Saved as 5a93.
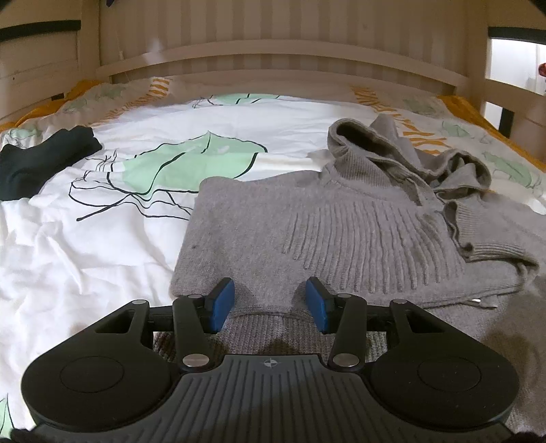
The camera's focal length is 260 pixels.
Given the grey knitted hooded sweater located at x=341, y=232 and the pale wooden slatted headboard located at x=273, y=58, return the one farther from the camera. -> The pale wooden slatted headboard
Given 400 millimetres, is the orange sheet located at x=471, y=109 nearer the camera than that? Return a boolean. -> False
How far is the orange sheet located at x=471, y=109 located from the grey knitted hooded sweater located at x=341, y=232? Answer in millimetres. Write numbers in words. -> One thousand forty-nine millimetres
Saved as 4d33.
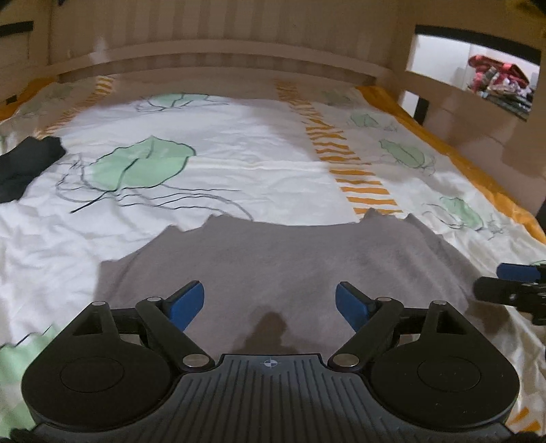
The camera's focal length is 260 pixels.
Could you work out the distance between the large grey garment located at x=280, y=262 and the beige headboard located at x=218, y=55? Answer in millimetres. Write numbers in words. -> One thousand one hundred thirty-five millimetres
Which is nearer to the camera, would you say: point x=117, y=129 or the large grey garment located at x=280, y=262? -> The large grey garment located at x=280, y=262
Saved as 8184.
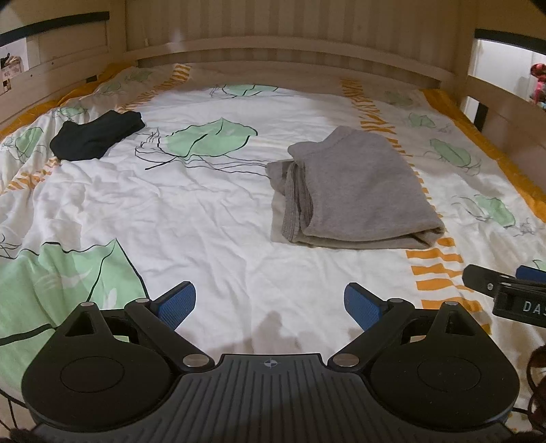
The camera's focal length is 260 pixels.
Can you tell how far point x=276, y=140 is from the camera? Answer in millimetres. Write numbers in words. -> Five hundred thirty-five millimetres
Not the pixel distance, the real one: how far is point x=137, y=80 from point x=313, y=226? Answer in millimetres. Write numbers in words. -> One thousand two hundred fifteen millimetres
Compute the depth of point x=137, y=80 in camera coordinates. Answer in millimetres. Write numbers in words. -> Nine hundred sixty-three millimetres
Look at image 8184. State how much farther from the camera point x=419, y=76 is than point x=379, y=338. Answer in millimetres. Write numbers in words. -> Nine hundred eight millimetres
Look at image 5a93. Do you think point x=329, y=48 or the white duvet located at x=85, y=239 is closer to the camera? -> The white duvet located at x=85, y=239
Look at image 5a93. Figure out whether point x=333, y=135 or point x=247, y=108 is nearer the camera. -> Point x=333, y=135
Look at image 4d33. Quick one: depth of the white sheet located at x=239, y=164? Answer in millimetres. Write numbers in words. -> Four hundred fifty-seven millimetres
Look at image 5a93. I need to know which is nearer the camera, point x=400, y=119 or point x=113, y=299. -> Point x=113, y=299
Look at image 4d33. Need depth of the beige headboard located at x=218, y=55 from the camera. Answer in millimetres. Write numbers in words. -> Nine hundred seventy-seven millimetres
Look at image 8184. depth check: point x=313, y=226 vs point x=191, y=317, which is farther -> Point x=313, y=226
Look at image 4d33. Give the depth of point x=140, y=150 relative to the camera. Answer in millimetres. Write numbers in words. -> Four hundred eighty-nine millimetres
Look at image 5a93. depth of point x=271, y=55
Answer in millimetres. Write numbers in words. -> Nine hundred thirteen millimetres
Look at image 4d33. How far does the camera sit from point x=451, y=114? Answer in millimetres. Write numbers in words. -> Seven hundred forty-three millimetres
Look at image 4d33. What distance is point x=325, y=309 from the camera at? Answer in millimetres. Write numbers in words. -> Two hundred thirty millimetres
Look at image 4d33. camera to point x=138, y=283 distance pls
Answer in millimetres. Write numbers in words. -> Two hundred twenty-two millimetres
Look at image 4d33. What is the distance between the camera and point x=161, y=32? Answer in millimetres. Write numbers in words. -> Eight hundred forty-six millimetres
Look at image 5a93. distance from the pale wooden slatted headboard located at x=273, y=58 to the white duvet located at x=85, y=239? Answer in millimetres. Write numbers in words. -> One thousand fifty-eight millimetres
